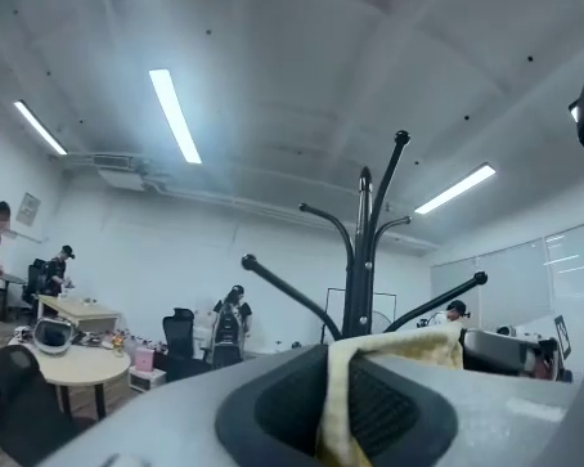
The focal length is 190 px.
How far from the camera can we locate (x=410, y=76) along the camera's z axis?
5.095ft

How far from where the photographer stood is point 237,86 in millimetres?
2055

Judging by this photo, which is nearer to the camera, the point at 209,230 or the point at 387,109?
the point at 387,109

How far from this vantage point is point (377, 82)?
5.748 ft

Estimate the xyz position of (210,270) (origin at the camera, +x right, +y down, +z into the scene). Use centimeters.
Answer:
(-127.1, 55.8, 292.4)

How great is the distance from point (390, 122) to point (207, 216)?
3078 millimetres

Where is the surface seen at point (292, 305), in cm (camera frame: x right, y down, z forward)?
(-0.9, 111.5, 289.3)

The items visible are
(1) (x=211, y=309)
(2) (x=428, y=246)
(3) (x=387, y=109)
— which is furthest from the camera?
(2) (x=428, y=246)

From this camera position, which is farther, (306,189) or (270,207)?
(306,189)

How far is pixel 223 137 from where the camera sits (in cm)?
281.8

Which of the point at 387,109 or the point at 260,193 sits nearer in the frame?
the point at 387,109

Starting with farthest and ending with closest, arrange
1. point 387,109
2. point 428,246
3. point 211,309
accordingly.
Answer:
point 428,246, point 211,309, point 387,109

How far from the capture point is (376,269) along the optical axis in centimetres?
325.5

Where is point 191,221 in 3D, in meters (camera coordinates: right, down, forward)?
(-1.677, -0.206, 3.137)

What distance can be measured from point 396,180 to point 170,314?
4.285m

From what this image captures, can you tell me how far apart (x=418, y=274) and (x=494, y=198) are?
2.011 meters

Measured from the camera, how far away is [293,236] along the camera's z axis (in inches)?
130.16

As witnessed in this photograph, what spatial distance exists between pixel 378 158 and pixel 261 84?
1950 millimetres

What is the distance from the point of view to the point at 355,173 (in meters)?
3.172

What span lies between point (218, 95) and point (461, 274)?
4.569m

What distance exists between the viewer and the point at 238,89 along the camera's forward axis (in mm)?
2091

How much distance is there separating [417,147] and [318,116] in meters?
1.485

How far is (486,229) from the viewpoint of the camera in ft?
7.216
